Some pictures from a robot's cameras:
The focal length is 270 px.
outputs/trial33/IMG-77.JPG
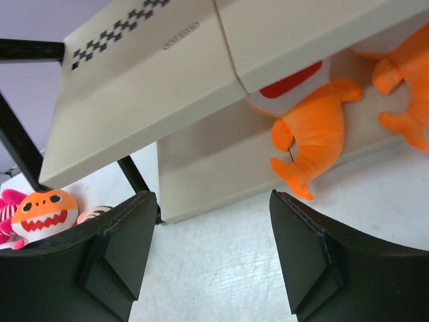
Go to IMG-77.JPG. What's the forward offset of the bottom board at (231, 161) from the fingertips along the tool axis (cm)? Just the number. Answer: 18.2
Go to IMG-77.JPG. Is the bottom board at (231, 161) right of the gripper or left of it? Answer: right
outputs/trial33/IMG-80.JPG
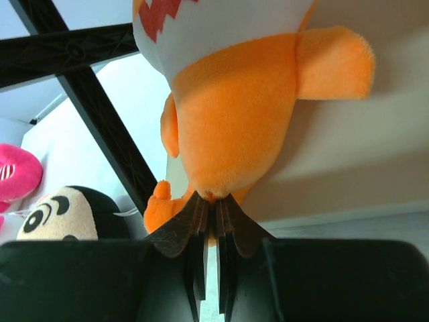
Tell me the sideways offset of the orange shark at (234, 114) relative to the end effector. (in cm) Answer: right 1.3
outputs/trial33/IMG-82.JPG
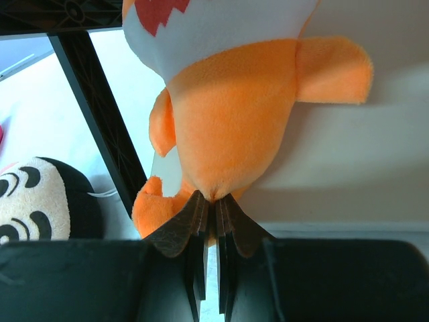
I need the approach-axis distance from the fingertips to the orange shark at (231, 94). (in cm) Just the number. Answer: 1.9
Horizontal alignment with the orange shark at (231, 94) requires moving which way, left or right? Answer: right
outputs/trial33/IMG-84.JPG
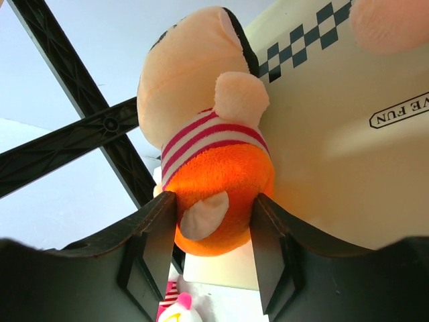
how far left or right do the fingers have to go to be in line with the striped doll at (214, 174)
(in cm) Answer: right 0.4
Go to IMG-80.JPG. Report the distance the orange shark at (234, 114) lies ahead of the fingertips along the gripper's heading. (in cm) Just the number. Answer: 1.3
